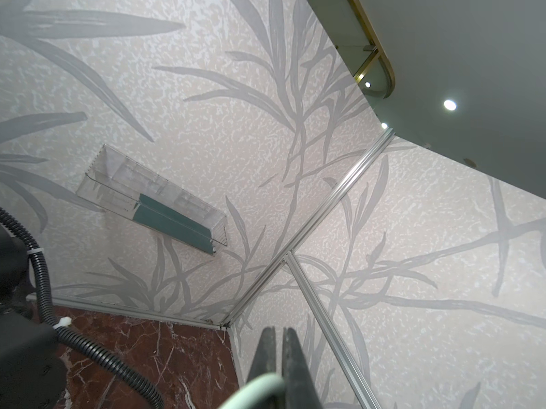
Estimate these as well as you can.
> am i right that point (x=299, y=318) is further from camera than point (x=510, y=71)
Reply YES or NO.
NO.
> What's the camera depth reading for point (x=516, y=224) (cm)? Number only.
48.7
> is point (x=332, y=297) behind point (x=396, y=306) depth-wise
Reply YES or NO.
YES.
> So how far away from us is point (x=91, y=178) in this picture (cm)? Number only.
54.9
> Tell me the distance from the viewpoint to point (x=106, y=377). (in cm) Number only.
56.4
> Give an estimate of the distance between point (x=516, y=224) and point (x=510, y=71). (in cm) Number only.
183.7
> If I drew a straight line from point (x=106, y=377) to point (x=396, y=306), how long would it be (cm)? Number only.
73.9
